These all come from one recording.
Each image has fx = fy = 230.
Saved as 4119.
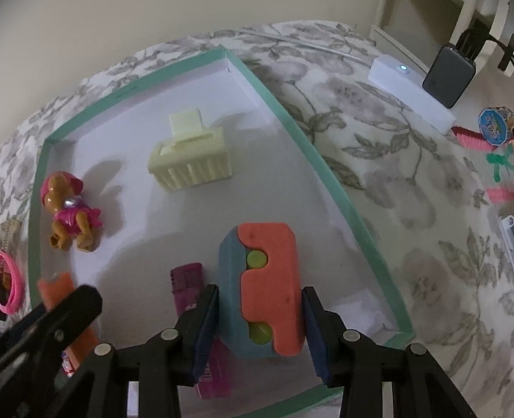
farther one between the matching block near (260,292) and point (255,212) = point (255,212)
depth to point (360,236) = 118 mm
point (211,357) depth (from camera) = 103 mm
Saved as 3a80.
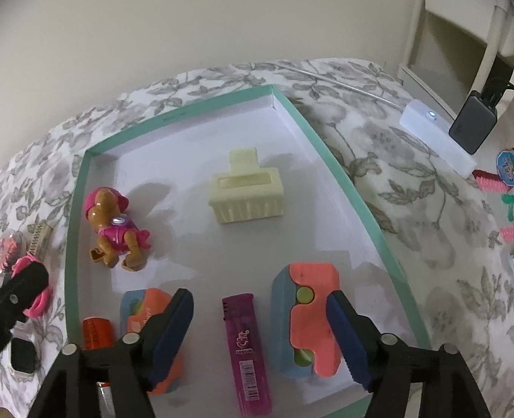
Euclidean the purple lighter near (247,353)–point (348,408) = 72 mm
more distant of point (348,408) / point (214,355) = point (214,355)
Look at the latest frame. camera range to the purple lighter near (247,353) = 115 mm
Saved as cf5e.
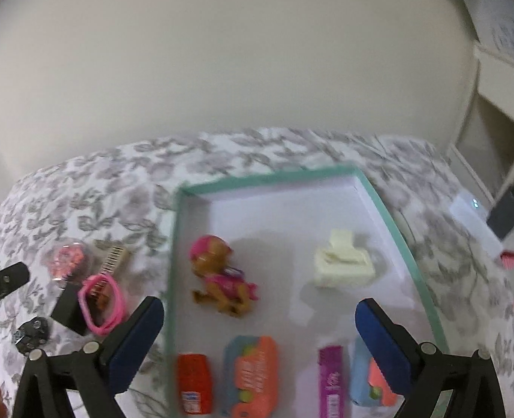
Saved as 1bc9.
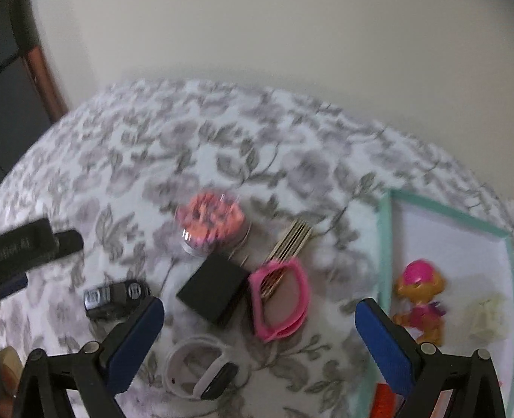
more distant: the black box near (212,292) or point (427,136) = point (427,136)
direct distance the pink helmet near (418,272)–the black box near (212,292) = 169 mm
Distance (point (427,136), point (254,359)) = 446 mm
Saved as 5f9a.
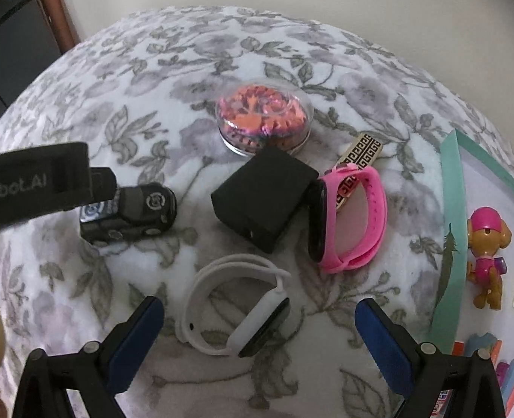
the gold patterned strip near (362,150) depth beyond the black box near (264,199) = 33 mm
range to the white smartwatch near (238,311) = 119 mm
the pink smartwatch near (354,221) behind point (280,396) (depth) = 46 mm
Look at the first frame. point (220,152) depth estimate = 135 mm
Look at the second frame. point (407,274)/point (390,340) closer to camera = point (390,340)
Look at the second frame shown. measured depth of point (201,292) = 148 mm
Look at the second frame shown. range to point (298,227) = 170 mm
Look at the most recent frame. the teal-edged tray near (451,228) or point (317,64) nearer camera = the teal-edged tray near (451,228)
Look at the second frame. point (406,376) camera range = 46 mm
